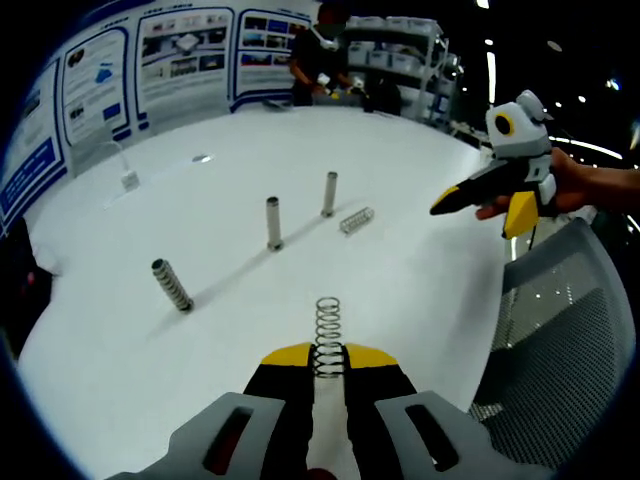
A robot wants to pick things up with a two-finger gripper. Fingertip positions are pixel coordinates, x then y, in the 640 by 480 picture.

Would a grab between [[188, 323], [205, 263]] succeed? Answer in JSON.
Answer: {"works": false, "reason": "slips"}

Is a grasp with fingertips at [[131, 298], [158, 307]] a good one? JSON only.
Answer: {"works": false, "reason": "finger_hits_object"}

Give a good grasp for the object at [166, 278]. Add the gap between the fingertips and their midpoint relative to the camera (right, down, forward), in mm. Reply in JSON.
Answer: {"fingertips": [[159, 285], [191, 290]], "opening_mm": 35, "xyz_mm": [-119, 34, 137]}

